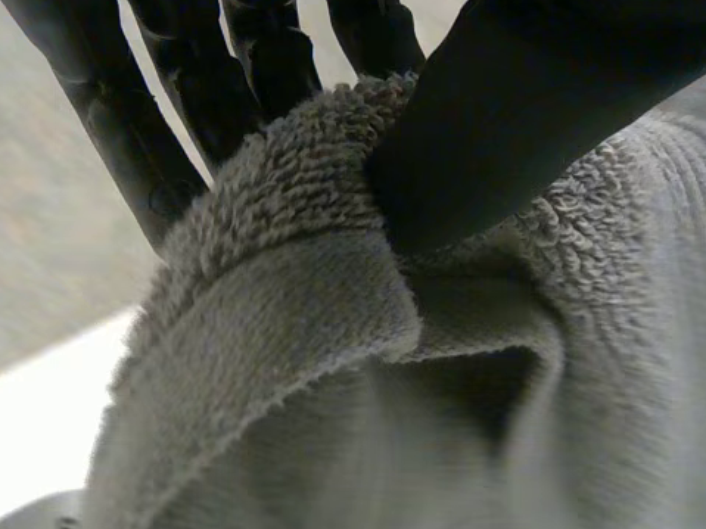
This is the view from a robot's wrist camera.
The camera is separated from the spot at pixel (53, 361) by 25.8 inches.
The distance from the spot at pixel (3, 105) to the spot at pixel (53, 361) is 11.4 inches.
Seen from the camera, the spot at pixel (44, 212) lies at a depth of 25.9 inches.
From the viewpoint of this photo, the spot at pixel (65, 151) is 25.6 inches away.
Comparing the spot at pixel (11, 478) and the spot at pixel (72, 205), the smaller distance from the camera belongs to the spot at pixel (11, 478).
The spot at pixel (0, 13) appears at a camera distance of 23.3 inches.
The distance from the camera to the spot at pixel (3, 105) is 24.2 inches.
